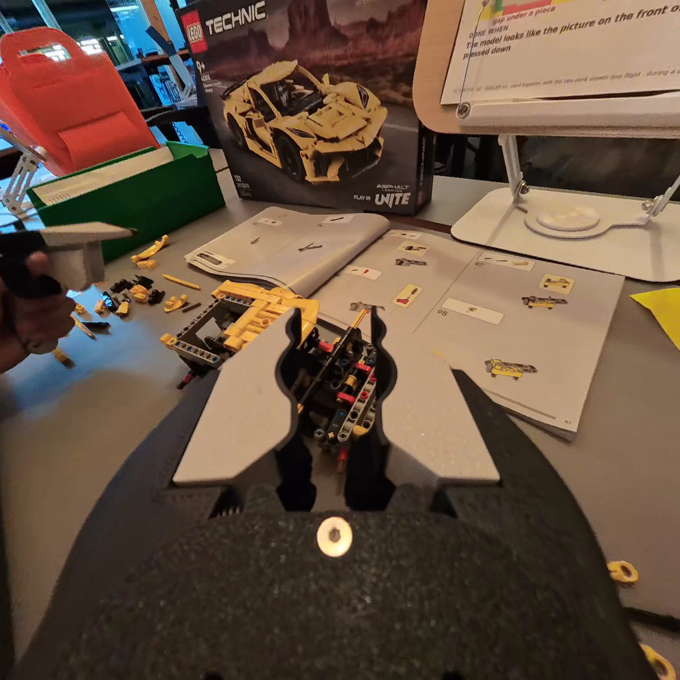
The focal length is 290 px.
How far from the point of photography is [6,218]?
78.1 cm

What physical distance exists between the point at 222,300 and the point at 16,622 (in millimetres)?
247

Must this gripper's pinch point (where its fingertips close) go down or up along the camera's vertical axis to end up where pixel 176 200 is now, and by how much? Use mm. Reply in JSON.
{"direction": "up", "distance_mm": 238}

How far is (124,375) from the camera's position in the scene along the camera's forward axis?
0.294 metres

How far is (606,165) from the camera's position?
6.161ft

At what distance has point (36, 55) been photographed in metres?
0.686

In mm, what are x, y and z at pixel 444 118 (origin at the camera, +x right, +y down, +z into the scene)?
(107, -226, 291)

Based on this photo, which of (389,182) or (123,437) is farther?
(389,182)

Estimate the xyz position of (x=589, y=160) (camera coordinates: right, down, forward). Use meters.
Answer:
(1.722, -1.237, 1.967)

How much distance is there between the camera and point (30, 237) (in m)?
0.241

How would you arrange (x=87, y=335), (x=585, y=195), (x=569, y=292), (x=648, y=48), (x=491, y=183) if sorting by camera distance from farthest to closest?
(x=491, y=183) > (x=585, y=195) > (x=87, y=335) > (x=569, y=292) > (x=648, y=48)

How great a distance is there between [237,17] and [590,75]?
429 mm

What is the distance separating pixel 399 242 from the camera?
14.42 inches

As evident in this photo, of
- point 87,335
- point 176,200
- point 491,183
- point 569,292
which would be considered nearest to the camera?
point 569,292

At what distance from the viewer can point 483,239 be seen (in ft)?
1.146

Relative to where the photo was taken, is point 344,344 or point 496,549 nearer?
point 496,549

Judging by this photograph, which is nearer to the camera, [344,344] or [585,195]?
[344,344]

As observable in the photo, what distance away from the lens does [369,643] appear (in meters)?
0.039

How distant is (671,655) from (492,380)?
144 millimetres

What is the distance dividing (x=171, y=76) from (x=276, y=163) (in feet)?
14.907

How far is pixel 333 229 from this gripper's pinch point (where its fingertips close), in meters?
0.295

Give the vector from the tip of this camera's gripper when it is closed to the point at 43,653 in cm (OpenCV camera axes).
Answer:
(-4.2, 6.0, -11.1)

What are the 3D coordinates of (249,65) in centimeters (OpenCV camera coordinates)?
(-12.9, -39.2, 40.8)

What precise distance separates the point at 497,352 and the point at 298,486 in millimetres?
186

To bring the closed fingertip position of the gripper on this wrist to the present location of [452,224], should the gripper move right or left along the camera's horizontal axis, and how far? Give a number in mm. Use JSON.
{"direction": "right", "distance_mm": 156}

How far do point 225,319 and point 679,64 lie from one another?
390 millimetres

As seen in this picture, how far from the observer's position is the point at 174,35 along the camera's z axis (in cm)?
390.9
